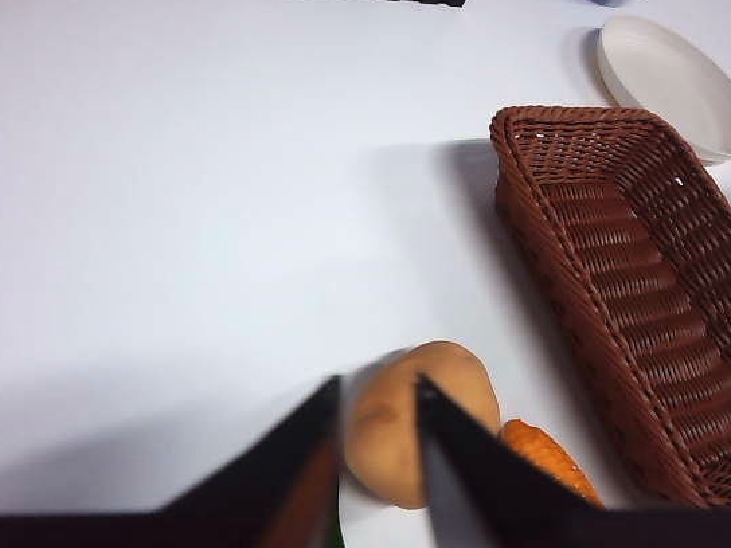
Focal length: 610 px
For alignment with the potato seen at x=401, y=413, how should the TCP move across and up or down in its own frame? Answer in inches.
right by 0.4 inches and down by 3.4 inches

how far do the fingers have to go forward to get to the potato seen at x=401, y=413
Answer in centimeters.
12.6 centimeters

